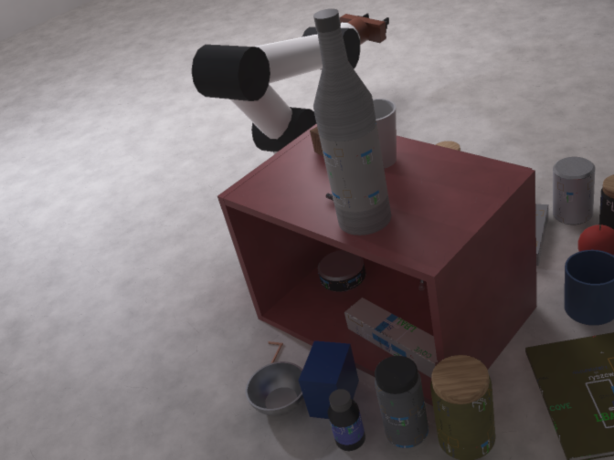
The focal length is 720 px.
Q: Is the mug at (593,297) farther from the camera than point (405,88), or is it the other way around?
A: point (405,88)
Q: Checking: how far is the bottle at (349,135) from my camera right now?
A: 891 millimeters
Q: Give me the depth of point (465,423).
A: 924 millimeters
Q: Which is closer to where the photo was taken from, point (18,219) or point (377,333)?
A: point (377,333)
